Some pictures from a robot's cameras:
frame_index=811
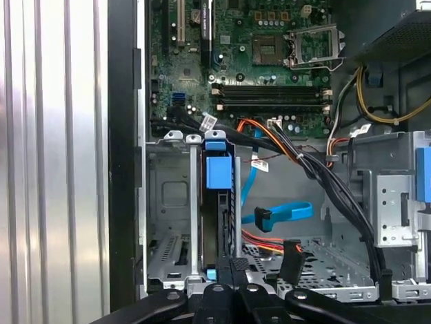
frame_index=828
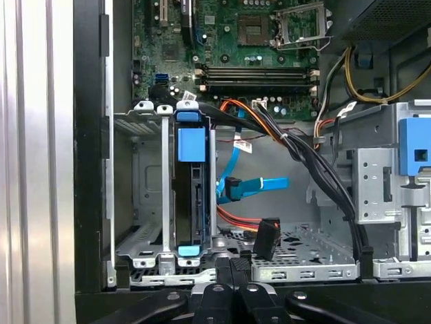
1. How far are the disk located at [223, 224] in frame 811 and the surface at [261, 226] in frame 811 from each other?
Roughly 2.1 in.
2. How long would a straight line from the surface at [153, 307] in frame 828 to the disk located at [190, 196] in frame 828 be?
~4.9 in
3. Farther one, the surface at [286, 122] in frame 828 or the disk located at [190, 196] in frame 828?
The surface at [286, 122] in frame 828 is farther.
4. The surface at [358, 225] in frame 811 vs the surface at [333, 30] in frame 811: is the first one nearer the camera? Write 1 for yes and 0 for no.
1
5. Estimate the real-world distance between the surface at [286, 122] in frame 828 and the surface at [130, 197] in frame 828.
The distance is about 9.0 in.
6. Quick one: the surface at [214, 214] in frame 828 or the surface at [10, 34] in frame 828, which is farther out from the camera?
The surface at [10, 34] in frame 828 lies farther out.
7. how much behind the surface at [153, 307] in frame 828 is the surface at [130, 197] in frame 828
The surface at [130, 197] in frame 828 is 9.9 in farther back.
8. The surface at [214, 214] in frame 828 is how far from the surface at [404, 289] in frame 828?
It comes to 6.2 in.
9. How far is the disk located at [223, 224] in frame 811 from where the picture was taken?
9.1 in from the camera.
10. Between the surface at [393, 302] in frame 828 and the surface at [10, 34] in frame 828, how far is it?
They're about 20.6 in apart.
